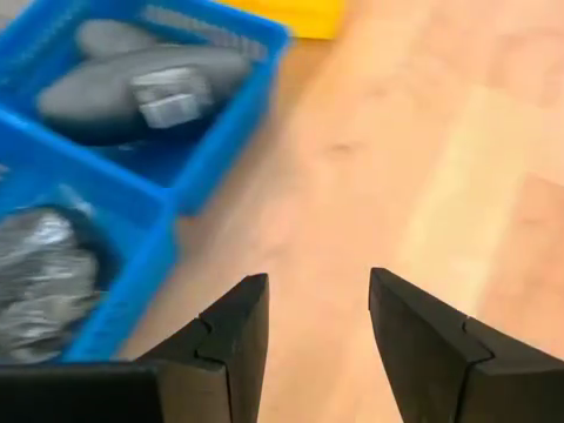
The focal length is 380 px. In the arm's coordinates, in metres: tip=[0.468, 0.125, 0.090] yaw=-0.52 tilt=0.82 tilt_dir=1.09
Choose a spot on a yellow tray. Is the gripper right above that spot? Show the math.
Yellow tray: pixel (314, 19)
Spot straight below the gripper: (310, 335)
Error right in the picture ≈ 0.009 m
Error up in the picture ≈ 0.196 m
Picture right, in the arm's axes = (cos(yaw), sin(yaw)) = (cos(-0.52), sin(-0.52)) = (0.868, -0.497)
Picture up, in the arm's axes = (-sin(yaw), cos(yaw)) = (0.497, 0.868)
Move = error right · picture right + error up · picture up = 0.009 · (0.868, -0.497) + 0.196 · (0.497, 0.868) = (0.105, 0.166) m
Target = tip + move = (0.468, 0.125) + (0.105, 0.166) = (0.573, 0.291) m
Length of the move = √(0.105² + 0.166²) = 0.196 m
Lined up (within 0.02 m)? 0.196 ≥ 0.02, so no
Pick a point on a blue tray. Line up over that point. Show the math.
Blue tray: pixel (32, 54)
Spot straight below the gripper: (310, 335)
Error right in the picture ≈ -0.161 m
Error up in the picture ≈ 0.154 m
Picture right, in the arm's axes = (cos(yaw), sin(yaw)) = (cos(-0.52), sin(-0.52)) = (0.868, -0.497)
Picture up, in the arm's axes = (-sin(yaw), cos(yaw)) = (0.497, 0.868)
Move = error right · picture right + error up · picture up = -0.161 · (0.868, -0.497) + 0.154 · (0.497, 0.868) = (-0.063, 0.214) m
Target = tip + move = (0.468, 0.125) + (-0.063, 0.214) = (0.405, 0.339) m
Length of the move = √((-0.063)² + 0.214²) = 0.223 m
Lined up before moving (within 0.02 m)? 0.223 ≥ 0.02, so no
